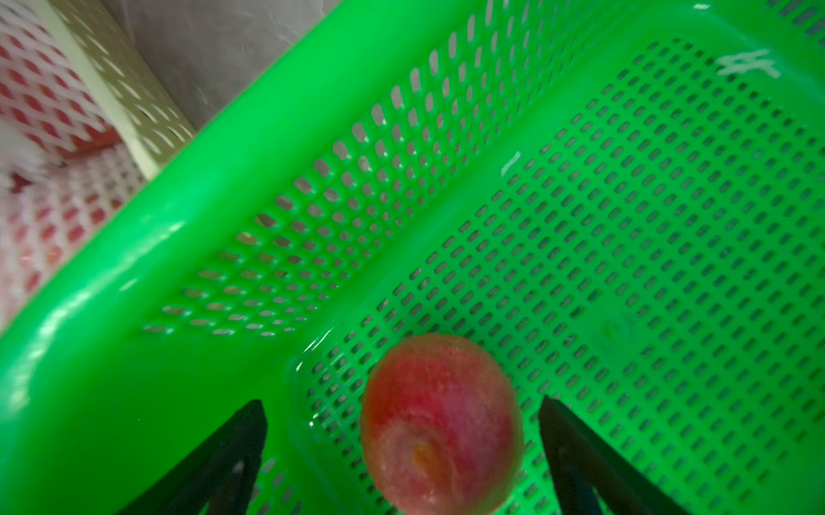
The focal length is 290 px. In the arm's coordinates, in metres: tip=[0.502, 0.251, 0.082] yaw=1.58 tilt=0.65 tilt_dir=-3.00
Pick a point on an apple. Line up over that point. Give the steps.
Apple: pixel (439, 423)
Where the gripper would land: (406, 412)
Offset right in the image ≈ 0.011 m
Offset up in the image ≈ -0.003 m
Image right, in the arm's axes = (cos(yaw), sin(yaw)) = (cos(1.58), sin(1.58)) = (-0.009, 1.000)
Image up, in the arm's axes = (-sin(yaw), cos(yaw)) = (-1.000, -0.009)
Move = offset right × image right + offset up × image up = 0.011 × (-0.009, 1.000) + (-0.003) × (-1.000, -0.009) = (0.003, 0.011) m
Goal = tip + move = (0.502, 0.251) + (0.003, 0.011) = (0.505, 0.262) m
Distance to move = √(0.003² + 0.011²) = 0.011 m
Lined up before moving (within 0.02 m)? 0.011 < 0.02, so yes
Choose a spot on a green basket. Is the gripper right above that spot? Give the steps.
Green basket: pixel (222, 178)
Where the gripper would land: (406, 412)
Offset right in the image ≈ -0.045 m
Offset up in the image ≈ 0.062 m
Image right, in the arm's axes = (cos(yaw), sin(yaw)) = (cos(1.58), sin(1.58)) = (-0.009, 1.000)
Image up, in the arm's axes = (-sin(yaw), cos(yaw)) = (-1.000, -0.009)
Move = offset right × image right + offset up × image up = -0.045 × (-0.009, 1.000) + 0.062 × (-1.000, -0.009) = (-0.062, -0.046) m
Goal = tip + move = (0.502, 0.251) + (-0.062, -0.046) = (0.440, 0.205) m
Distance to move = √((-0.062)² + (-0.046)²) = 0.077 m
Lined up (within 0.02 m)? 0.077 ≥ 0.02, so no
